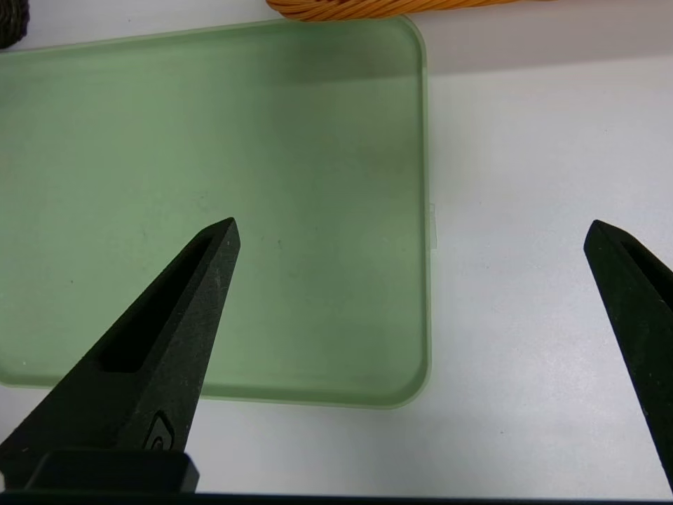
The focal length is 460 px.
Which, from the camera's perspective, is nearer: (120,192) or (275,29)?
(275,29)

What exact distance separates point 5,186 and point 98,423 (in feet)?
1.38

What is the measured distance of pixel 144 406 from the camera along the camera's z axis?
0.07m

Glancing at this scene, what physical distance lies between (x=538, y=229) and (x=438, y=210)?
0.07 metres

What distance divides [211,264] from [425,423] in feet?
0.86

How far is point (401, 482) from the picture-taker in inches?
12.78

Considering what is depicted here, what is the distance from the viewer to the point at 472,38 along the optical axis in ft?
0.97

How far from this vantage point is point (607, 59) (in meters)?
0.27

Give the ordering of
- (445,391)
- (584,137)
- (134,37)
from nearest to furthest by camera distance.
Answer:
(584,137) < (445,391) < (134,37)

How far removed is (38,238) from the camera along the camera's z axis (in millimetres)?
394

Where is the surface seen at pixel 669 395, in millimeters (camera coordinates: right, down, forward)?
(60, 26, 77)

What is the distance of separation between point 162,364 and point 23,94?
16.19 inches

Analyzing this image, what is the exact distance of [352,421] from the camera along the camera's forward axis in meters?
0.33

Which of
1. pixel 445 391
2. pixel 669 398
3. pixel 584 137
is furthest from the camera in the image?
pixel 445 391

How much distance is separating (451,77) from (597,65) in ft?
0.30

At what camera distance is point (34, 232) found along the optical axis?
1.295 feet

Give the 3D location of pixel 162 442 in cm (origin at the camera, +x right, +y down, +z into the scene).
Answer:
(-2.9, 3.2, 7.7)

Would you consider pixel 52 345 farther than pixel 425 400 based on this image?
Yes

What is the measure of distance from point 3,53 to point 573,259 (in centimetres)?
46.2

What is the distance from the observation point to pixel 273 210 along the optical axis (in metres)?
0.34

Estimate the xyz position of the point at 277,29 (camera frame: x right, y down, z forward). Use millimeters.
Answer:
(-41, -158, 326)

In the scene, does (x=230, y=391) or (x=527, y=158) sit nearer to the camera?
(x=527, y=158)

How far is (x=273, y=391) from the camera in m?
0.35
